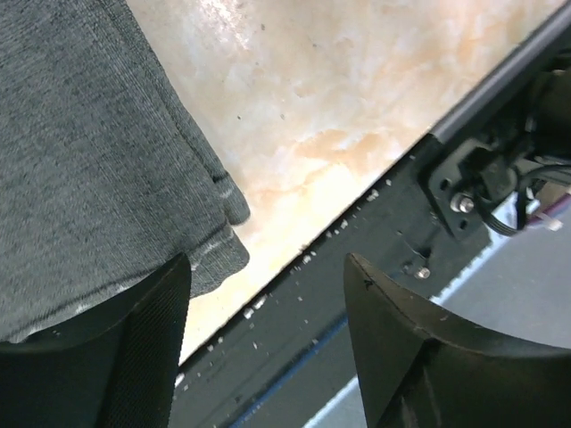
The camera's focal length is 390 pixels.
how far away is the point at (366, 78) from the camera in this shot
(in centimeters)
About 19.5 centimeters
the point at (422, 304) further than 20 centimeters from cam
No
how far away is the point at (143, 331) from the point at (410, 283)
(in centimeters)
About 21.4 centimeters
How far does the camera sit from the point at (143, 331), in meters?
About 0.090 meters
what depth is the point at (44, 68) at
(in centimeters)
About 12.9 centimeters
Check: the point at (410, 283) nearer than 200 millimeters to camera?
No
